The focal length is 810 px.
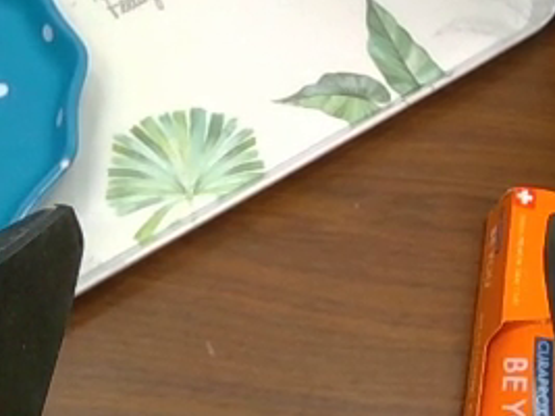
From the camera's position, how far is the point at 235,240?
0.36 m

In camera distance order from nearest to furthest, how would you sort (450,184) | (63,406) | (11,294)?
(11,294), (63,406), (450,184)

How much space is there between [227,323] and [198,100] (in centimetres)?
10.6

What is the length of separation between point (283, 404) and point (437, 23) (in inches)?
8.33

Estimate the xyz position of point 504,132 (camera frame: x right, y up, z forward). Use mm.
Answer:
(114, 38, 398)

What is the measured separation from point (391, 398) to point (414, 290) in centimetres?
4.8

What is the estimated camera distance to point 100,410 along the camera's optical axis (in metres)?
0.33

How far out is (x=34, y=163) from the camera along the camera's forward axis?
348 millimetres

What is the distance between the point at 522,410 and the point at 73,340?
0.18 metres

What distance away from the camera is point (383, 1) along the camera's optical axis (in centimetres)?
42.4

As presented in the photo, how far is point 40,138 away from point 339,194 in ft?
0.44

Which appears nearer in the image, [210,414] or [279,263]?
[210,414]

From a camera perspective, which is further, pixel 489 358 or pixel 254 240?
pixel 254 240

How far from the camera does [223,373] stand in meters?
0.34

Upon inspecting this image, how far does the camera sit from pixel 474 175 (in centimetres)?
38.6

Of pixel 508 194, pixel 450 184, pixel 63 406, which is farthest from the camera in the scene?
pixel 450 184

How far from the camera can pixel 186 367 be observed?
335 millimetres

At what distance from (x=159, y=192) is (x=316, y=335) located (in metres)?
0.09

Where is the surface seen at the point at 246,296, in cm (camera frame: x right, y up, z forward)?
(-1.2, -3.6, 34.9)

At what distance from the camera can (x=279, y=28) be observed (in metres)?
0.41

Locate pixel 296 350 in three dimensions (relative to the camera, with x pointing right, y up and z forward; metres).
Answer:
(0.008, -0.057, 0.341)

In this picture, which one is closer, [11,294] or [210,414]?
[11,294]

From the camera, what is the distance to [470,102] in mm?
404
